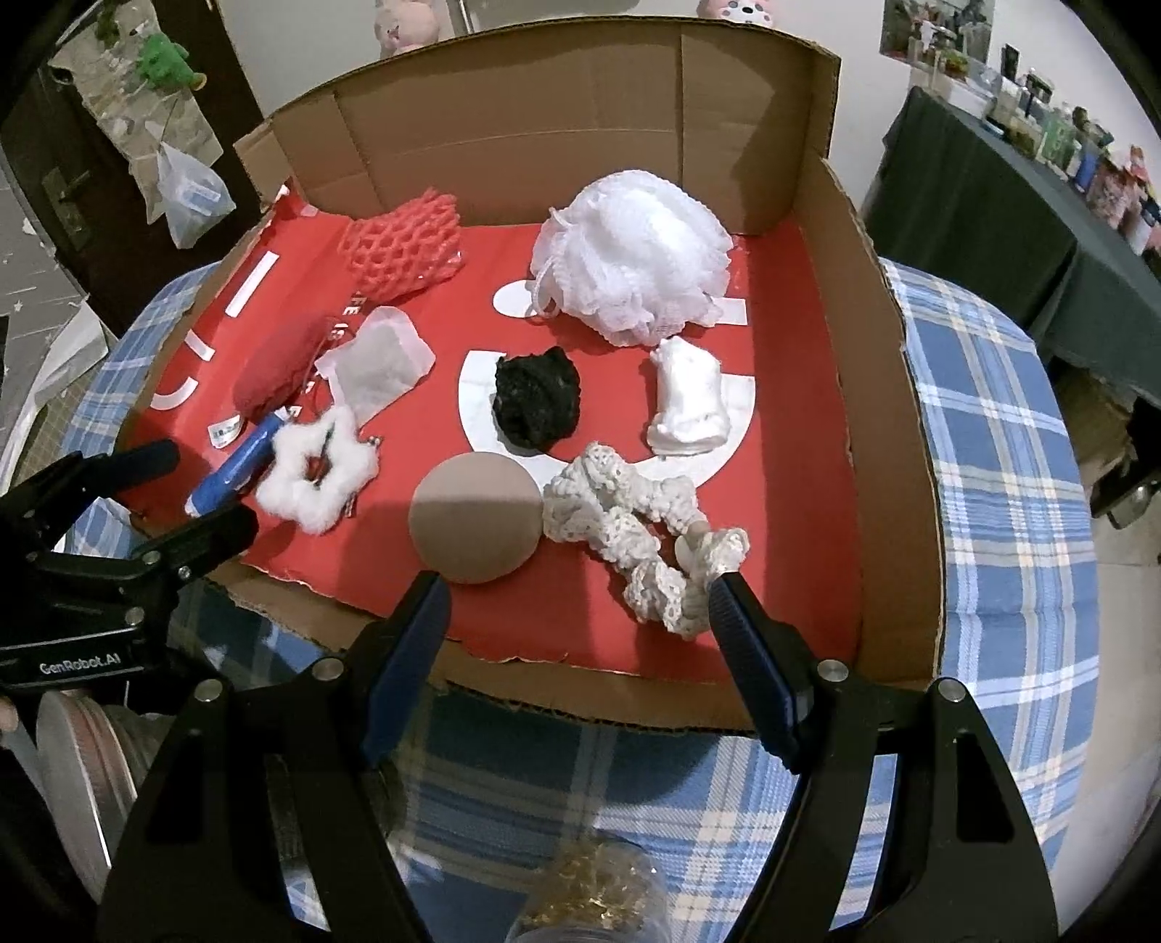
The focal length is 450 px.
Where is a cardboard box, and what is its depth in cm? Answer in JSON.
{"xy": [506, 119], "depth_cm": 20.2}
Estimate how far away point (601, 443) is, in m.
0.184
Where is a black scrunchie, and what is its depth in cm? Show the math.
Pixel: (538, 387)
Edge pixels: (536, 355), (536, 449)
Size in the image = 449 - 355 = 94 px
True size ≈ 3.6 cm
Depth = focal length * true size / size in the image = 450 * 3.6 / 94 = 17.2 cm
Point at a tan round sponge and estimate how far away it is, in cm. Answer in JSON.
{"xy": [473, 521], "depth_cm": 16.5}
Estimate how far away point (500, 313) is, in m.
0.228
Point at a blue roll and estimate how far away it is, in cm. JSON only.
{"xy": [255, 450], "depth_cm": 18.5}
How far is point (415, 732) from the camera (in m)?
0.138
